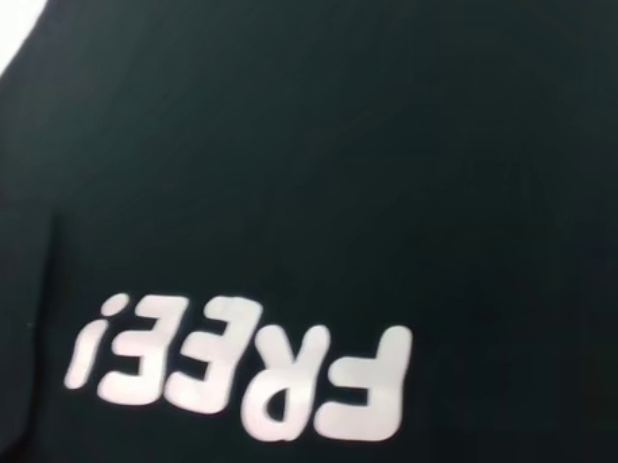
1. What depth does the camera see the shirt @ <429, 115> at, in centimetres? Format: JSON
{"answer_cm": 36.0}
